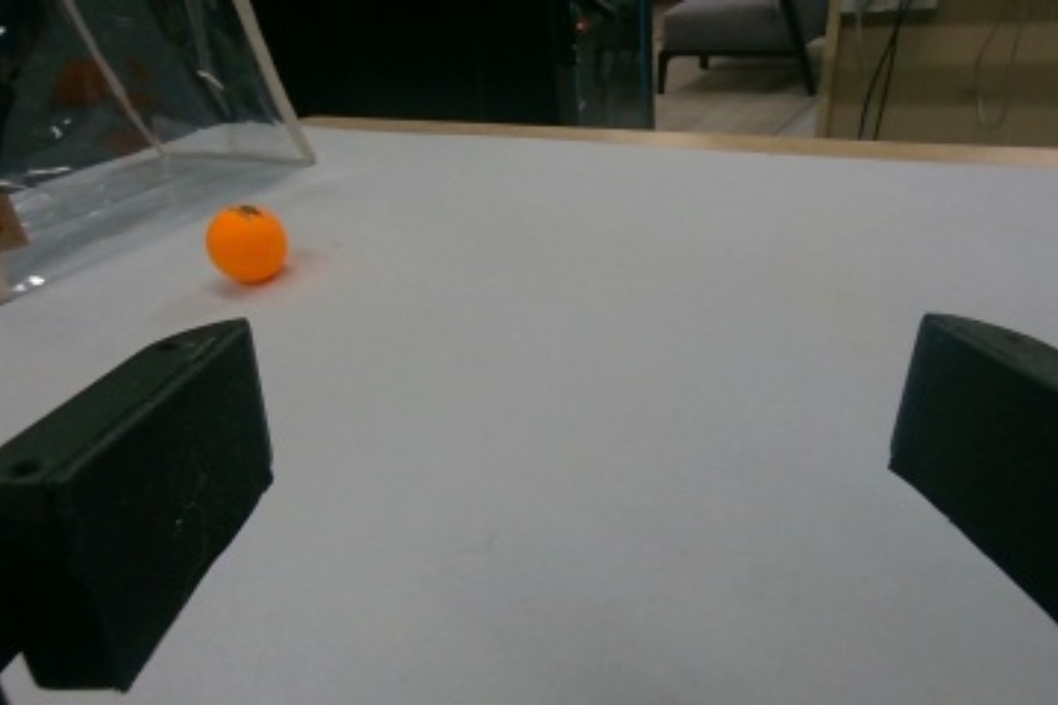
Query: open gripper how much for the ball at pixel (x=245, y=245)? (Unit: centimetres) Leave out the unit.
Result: 3.9
